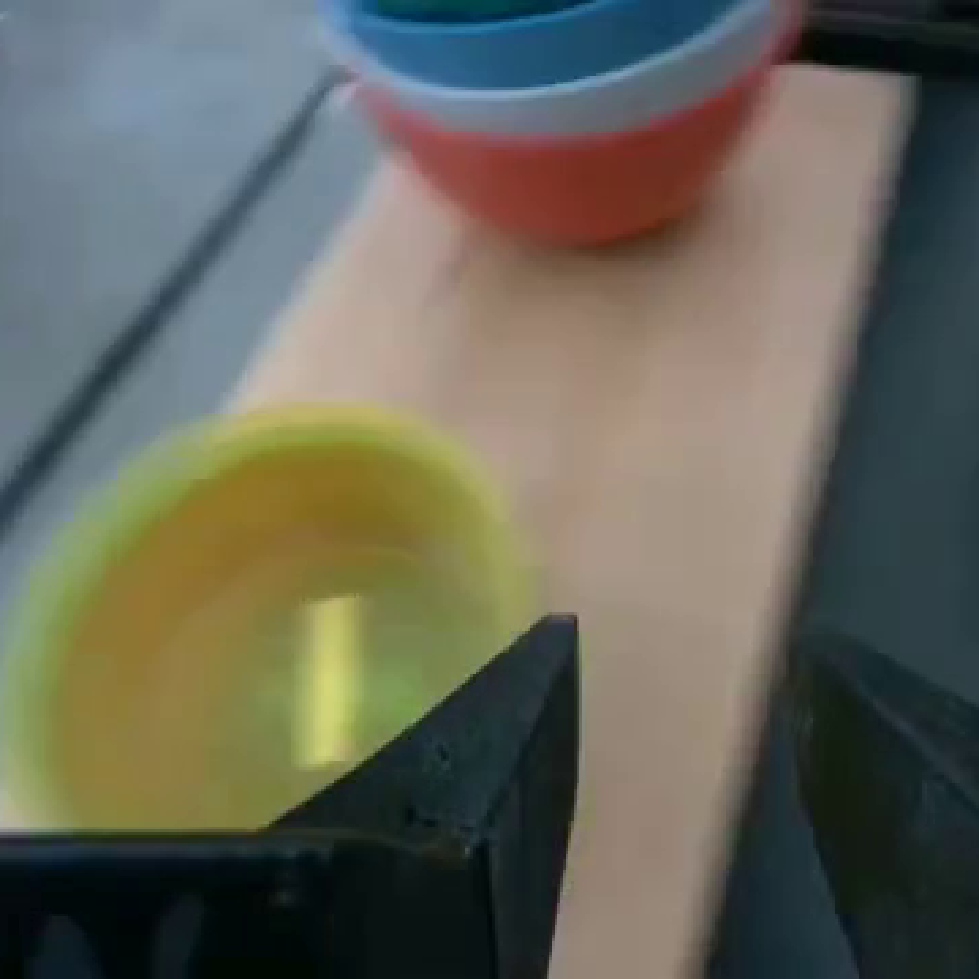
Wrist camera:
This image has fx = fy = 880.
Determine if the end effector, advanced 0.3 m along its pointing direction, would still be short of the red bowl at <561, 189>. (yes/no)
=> No
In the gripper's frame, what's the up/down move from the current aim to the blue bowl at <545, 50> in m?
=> 0.087 up
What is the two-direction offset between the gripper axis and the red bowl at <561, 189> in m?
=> 0.024 to the left; 0.052 up
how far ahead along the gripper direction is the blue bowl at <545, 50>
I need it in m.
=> 0.155
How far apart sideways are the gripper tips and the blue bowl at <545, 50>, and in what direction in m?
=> 0.026 to the left
